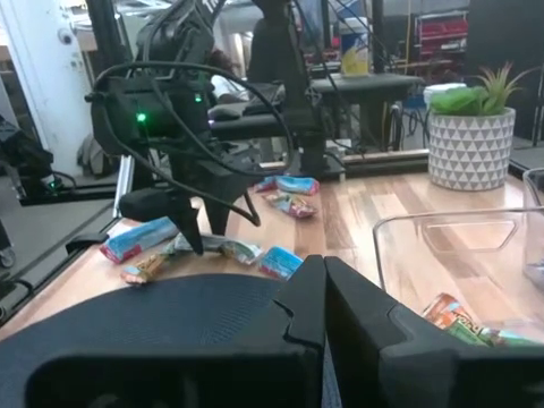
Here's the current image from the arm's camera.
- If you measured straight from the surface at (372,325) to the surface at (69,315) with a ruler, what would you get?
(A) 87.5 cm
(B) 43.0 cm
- B
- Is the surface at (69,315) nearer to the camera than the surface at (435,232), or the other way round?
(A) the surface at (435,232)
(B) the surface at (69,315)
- B
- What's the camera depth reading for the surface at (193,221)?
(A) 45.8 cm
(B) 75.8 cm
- A
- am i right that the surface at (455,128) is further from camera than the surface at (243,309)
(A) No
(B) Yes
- B
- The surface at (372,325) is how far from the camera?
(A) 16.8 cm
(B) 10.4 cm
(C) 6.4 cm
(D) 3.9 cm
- C
